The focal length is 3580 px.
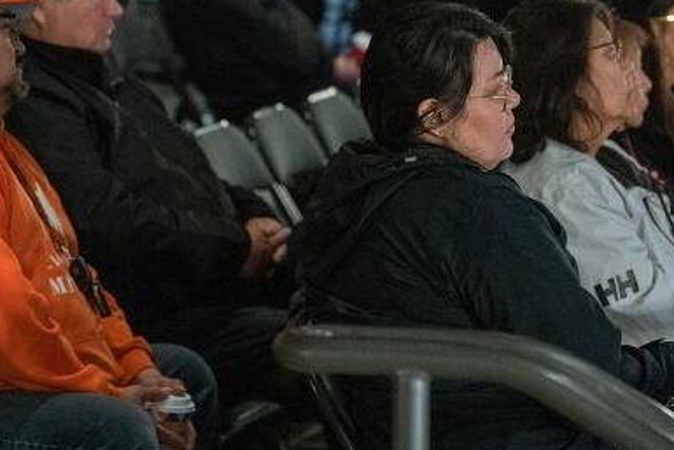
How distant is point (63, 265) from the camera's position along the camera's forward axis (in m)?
6.27

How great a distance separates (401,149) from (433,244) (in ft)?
1.44

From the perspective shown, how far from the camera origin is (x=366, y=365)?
3.61 meters

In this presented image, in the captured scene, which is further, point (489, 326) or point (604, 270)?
point (604, 270)

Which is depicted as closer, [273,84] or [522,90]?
[522,90]

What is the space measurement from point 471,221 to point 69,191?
2.11m

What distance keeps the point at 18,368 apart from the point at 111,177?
1360 millimetres

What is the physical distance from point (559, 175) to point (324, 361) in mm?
2597

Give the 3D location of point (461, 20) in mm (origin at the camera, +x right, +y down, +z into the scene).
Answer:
(187, -308, 5371)

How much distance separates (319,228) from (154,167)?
2.28 meters

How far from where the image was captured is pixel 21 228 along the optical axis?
19.8ft

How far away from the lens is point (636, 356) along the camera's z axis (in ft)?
17.7

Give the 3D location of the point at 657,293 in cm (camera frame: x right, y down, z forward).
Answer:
(56, 12, 624)

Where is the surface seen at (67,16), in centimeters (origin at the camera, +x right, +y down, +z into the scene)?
(-53, -41, 702)

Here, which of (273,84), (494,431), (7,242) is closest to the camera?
(494,431)

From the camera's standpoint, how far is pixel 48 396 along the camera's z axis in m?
5.78

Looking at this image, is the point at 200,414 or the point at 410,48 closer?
the point at 410,48

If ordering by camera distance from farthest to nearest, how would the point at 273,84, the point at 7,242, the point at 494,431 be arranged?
the point at 273,84 → the point at 7,242 → the point at 494,431

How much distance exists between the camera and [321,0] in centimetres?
1489

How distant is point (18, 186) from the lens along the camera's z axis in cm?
607

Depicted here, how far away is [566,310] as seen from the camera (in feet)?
16.2

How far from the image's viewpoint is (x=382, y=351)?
360cm

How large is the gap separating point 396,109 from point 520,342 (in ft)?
5.48
